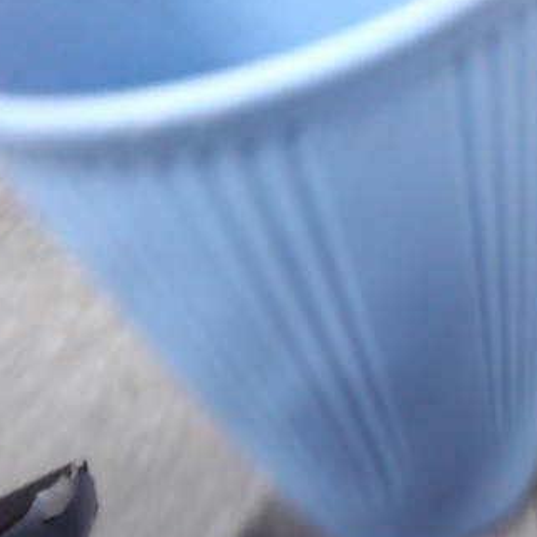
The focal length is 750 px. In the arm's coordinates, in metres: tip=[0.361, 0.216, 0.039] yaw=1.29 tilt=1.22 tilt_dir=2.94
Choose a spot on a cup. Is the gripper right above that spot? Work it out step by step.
Cup: pixel (317, 256)
Spot straight below the gripper: (374, 526)
Offset right in the picture ≈ 0.007 m, ignoring height (the point only appears left of the landing spot because of the viewpoint)
Offset up in the picture ≈ -0.019 m, ignoring height (the point only appears above the landing spot because of the viewpoint)
Picture right, in the arm's axes = (cos(yaw), sin(yaw)) = (cos(1.29), sin(1.29)) = (0.277, 0.961)
Picture up, in the arm's axes = (-sin(yaw), cos(yaw)) = (-0.961, 0.277)
Move = offset right × picture right + offset up × picture up = 0.007 × (0.277, 0.961) + (-0.019) × (-0.961, 0.277) = (0.020, 0.001) m
New position = tip + move = (0.361, 0.216) + (0.020, 0.001) = (0.381, 0.217) m
Length of the move = √(0.020² + 0.001²) = 0.02002 m
Lined up (within 0.02 m)? 0.02002 ≥ 0.02, so no
